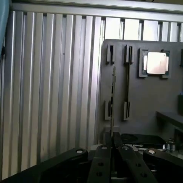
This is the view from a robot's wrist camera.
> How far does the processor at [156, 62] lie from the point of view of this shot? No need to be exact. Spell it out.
Eleven inches.
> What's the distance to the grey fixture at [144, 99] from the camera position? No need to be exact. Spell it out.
Twelve inches.
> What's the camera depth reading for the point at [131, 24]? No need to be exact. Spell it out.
Twelve inches.
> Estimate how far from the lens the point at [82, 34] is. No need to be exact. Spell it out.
Twelve inches.
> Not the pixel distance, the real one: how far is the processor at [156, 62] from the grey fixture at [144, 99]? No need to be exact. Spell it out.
Three inches.
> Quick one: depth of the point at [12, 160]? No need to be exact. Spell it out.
Thirteen inches.
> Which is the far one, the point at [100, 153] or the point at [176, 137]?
The point at [176, 137].
